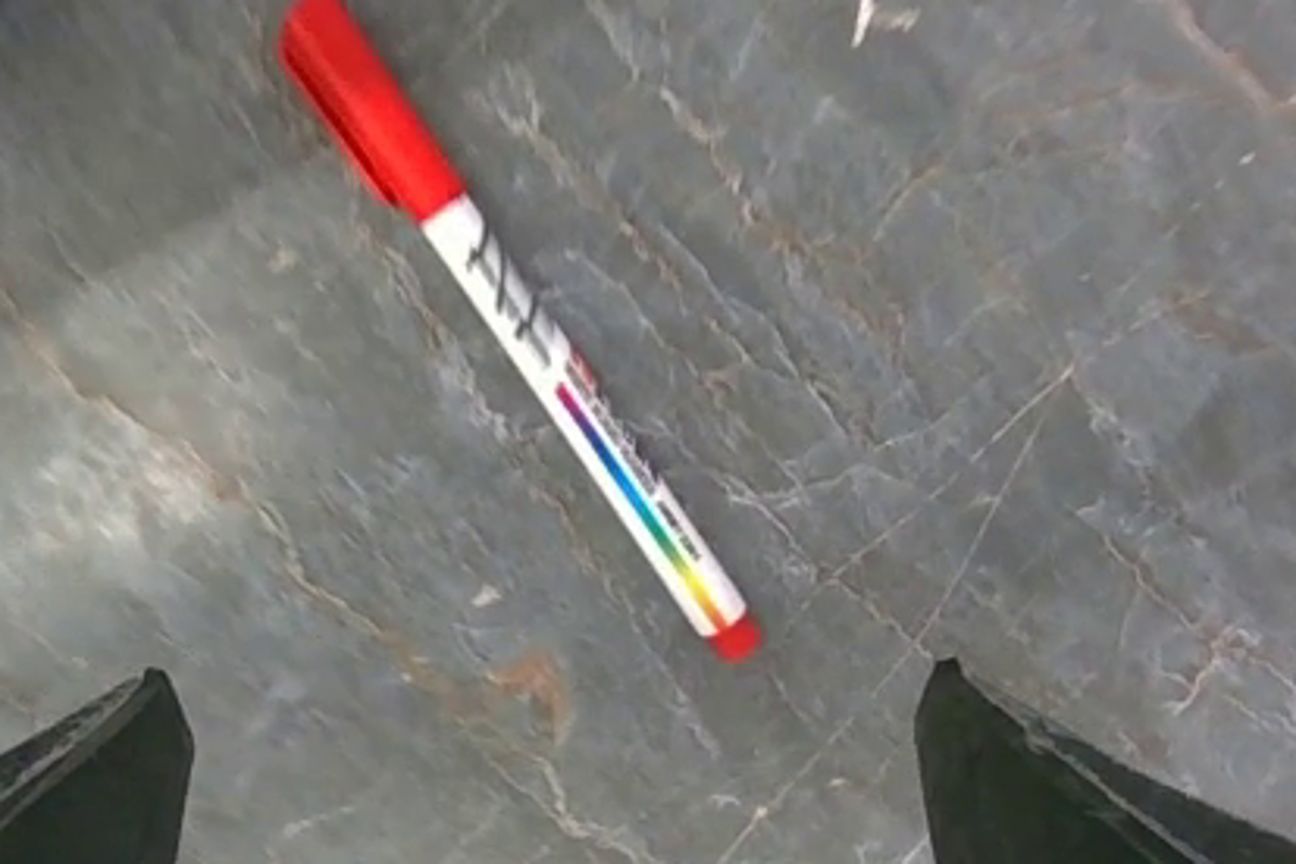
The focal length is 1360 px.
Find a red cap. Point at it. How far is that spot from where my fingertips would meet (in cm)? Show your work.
Where the fingertips would meet: at (552, 702), depth: about 15.0 cm
Red cap: at (327, 57), depth: about 22.6 cm
Forward = object depth - fingertip depth = 22.6 - 15.0 = 7.6 cm
Right of the fingertips: about -3.9 cm
Down from the fingertips: about -9.9 cm
Total distance = sqrt(forward^2 + right^2 + down^2) = sqrt(7.6^2 + (-3.9)^2 + (-9.9)^2) = 13.1 cm
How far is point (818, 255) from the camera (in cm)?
25.1
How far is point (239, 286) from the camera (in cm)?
24.2
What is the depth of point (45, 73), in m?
0.23
